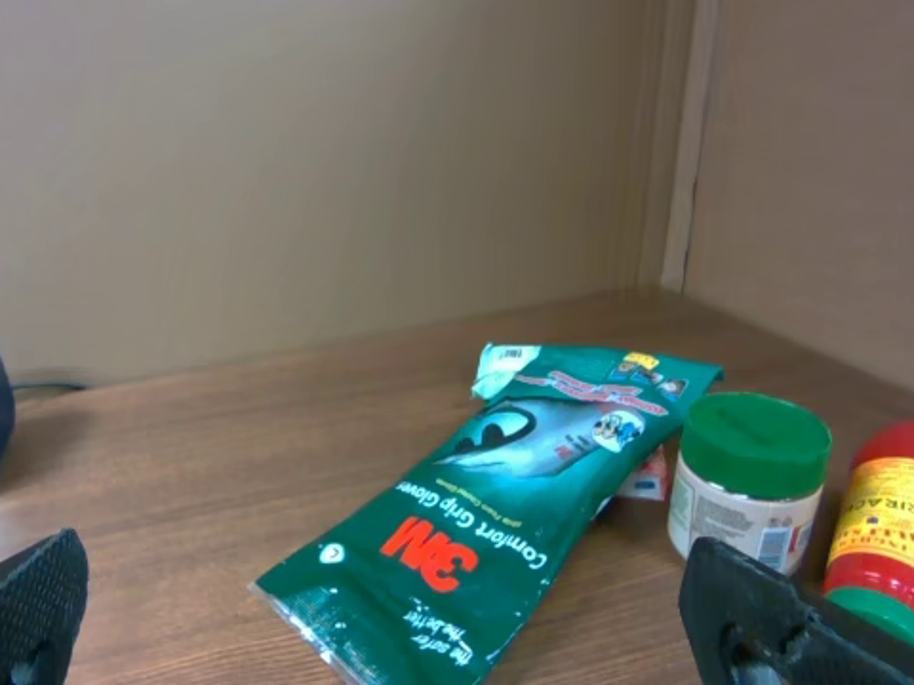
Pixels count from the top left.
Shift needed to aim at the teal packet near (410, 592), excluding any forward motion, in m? right by 0.012, down by 0.182
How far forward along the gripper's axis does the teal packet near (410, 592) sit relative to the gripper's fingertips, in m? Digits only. 0.166
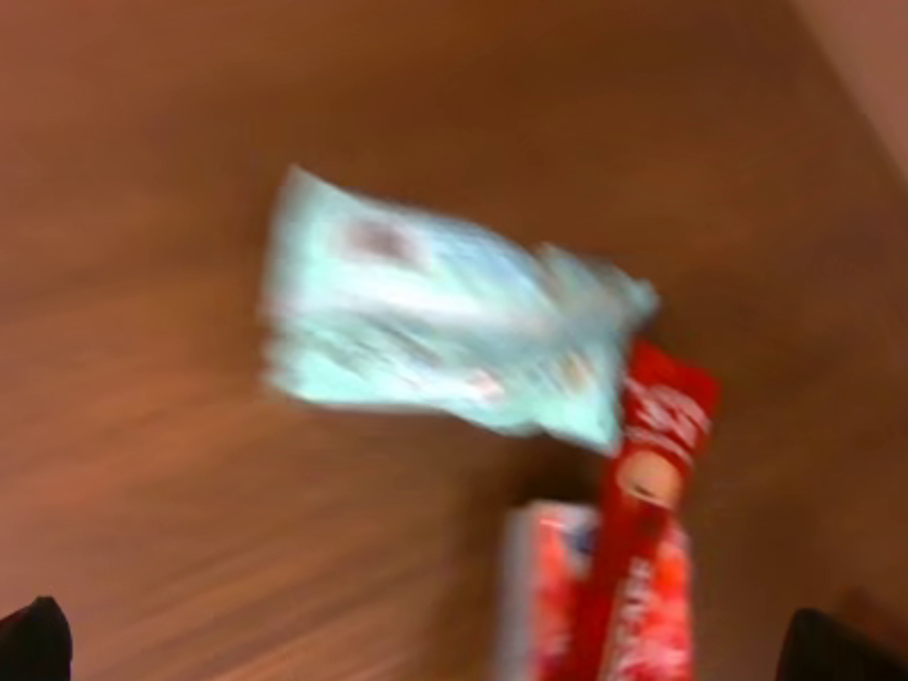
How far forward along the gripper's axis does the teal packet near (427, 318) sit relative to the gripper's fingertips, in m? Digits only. 0.134
